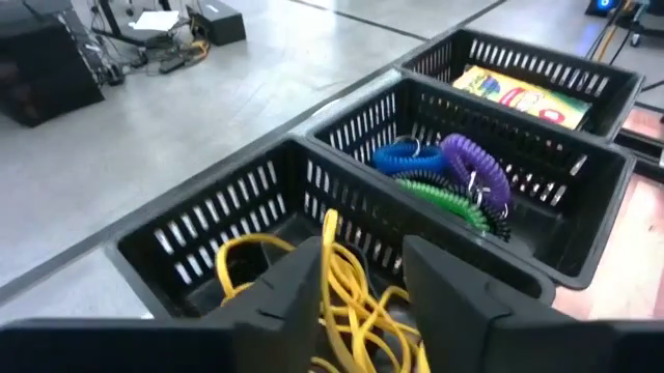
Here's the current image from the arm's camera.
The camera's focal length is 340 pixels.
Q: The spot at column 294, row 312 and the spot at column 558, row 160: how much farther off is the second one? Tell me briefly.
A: About 15.2 centimeters.
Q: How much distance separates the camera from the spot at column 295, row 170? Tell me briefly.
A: I'd say 21.4 centimeters.
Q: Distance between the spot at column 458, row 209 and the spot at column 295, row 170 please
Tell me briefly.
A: My estimate is 10.2 centimeters.
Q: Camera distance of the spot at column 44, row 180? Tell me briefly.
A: About 163.1 centimeters.
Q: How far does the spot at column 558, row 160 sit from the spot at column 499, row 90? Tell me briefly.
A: It's about 9.0 centimeters.
